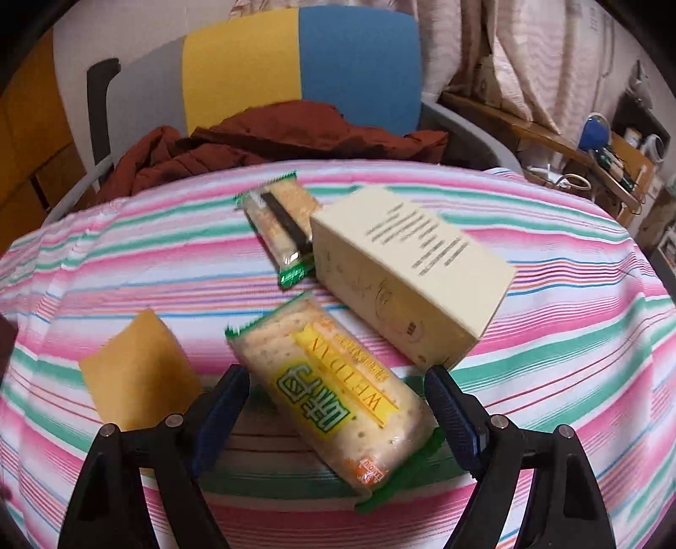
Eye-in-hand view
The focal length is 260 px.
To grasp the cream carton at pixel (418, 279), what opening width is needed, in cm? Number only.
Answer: 6.7
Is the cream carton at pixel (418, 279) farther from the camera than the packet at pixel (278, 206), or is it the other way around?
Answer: packet
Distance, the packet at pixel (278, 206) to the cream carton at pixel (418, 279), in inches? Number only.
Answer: 5.0
